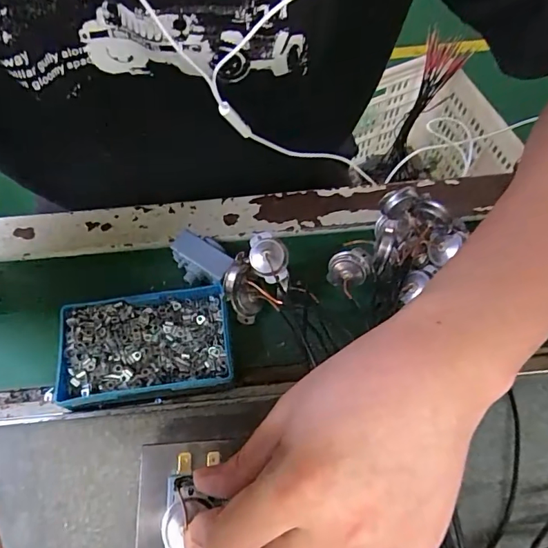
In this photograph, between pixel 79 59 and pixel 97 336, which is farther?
pixel 97 336

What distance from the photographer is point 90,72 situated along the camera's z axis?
27.0cm

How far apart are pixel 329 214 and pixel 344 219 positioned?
13 mm

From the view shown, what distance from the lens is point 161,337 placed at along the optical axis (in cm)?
32.5

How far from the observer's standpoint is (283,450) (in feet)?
0.585

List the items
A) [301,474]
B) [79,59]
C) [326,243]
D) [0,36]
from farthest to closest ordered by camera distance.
1. [326,243]
2. [79,59]
3. [0,36]
4. [301,474]

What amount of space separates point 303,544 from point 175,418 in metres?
0.133

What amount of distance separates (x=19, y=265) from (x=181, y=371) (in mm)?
164

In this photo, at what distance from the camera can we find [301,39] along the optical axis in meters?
0.259

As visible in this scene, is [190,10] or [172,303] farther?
[172,303]

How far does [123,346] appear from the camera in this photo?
0.315 meters

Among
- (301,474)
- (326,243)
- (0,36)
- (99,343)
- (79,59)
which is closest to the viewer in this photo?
(301,474)

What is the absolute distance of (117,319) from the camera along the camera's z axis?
317 mm

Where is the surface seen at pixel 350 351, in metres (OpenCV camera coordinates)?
(0.034, 0.034, 0.199)

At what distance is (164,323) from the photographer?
32.7 cm

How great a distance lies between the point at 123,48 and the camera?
26.6 centimetres

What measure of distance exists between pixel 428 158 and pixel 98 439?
0.971m

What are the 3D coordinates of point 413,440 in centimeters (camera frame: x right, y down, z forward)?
(5.4, 6.4, 17.5)

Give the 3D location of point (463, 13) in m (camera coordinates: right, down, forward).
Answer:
(0.105, -0.145, 0.253)

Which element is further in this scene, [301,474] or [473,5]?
[473,5]

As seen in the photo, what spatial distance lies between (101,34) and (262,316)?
0.207m

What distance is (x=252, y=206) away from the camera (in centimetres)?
37.0

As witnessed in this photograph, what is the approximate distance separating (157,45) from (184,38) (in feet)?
0.056
